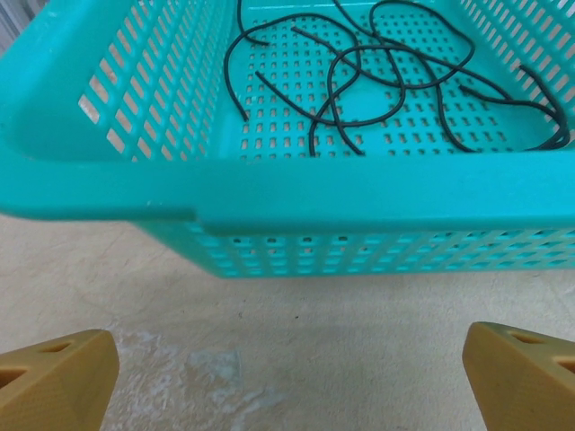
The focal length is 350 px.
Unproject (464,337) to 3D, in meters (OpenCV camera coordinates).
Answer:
(0.078, 0.053, 0.149)

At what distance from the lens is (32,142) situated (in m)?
0.086

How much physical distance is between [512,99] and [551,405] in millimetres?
216

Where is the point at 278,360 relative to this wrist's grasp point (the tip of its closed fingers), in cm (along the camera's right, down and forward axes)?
(-0.3, 2.8, 5.3)

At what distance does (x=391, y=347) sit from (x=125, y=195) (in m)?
0.127

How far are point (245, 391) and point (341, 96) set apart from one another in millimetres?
195

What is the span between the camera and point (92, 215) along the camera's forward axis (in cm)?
6.8

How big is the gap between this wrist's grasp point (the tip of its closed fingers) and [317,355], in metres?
0.061

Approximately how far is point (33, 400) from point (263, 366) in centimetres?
9.3

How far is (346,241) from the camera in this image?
0.111 metres

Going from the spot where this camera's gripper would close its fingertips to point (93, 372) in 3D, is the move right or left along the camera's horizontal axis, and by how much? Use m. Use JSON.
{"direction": "left", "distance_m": 0.047}

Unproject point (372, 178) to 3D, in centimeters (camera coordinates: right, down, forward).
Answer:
(1.6, -0.6, 6.4)

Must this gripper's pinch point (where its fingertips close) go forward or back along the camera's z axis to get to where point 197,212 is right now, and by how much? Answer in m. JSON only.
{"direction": "back", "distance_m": 0.029}

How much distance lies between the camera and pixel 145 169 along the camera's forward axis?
0.066 m

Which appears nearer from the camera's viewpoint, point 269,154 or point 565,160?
point 565,160

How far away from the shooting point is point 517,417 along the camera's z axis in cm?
7.4

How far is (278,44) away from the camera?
292 millimetres

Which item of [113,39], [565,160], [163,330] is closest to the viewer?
[565,160]

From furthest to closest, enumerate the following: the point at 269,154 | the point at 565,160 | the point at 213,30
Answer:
the point at 213,30 → the point at 269,154 → the point at 565,160

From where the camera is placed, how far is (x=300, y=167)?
65mm

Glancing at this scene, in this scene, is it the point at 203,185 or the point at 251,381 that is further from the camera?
the point at 251,381

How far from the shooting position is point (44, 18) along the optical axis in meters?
0.109

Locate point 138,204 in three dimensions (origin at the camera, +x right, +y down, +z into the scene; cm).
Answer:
(-2.7, -0.2, 6.5)

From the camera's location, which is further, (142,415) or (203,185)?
(142,415)

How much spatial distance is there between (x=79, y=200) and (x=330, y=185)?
47 millimetres

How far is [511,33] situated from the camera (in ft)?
0.794

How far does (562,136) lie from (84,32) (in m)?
0.237
